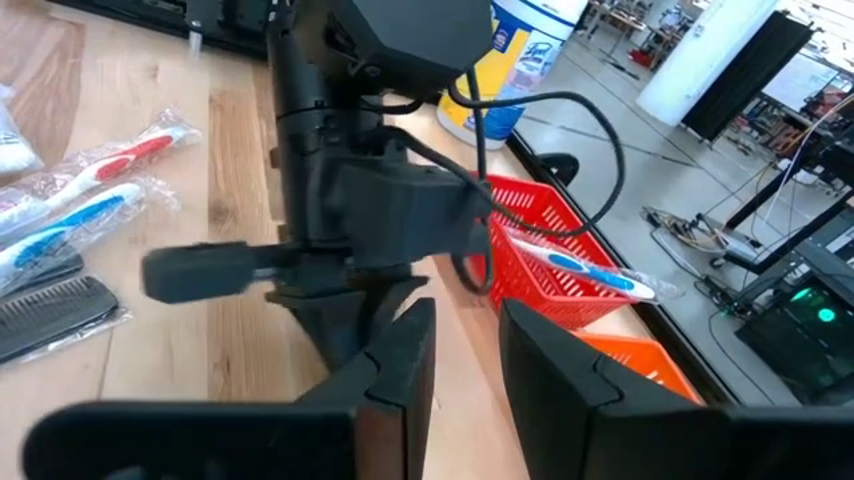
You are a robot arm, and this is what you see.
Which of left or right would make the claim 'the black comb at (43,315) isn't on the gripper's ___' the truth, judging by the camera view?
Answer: right
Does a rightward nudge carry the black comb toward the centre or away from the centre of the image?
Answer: toward the centre
